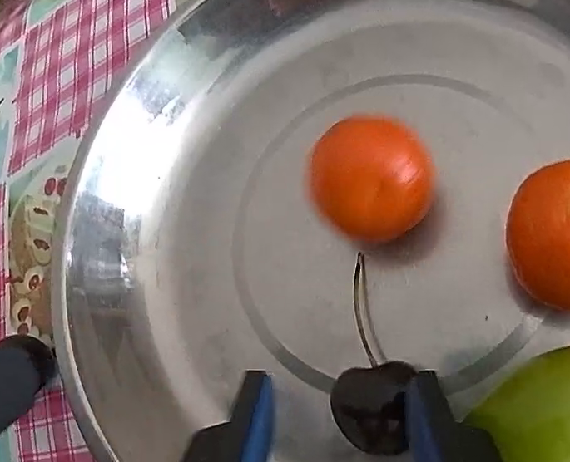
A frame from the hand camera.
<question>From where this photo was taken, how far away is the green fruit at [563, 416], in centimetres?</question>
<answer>9.4</answer>
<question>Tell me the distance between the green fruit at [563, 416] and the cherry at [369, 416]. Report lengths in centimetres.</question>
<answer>5.0</answer>
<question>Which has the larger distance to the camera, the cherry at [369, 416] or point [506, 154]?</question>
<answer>point [506, 154]</answer>
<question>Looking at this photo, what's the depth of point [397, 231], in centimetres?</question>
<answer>14.3</answer>
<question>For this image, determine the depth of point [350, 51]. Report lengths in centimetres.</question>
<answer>18.5</answer>
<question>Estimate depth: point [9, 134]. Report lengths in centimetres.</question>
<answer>27.7</answer>
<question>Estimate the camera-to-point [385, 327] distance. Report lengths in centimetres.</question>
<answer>14.9</answer>
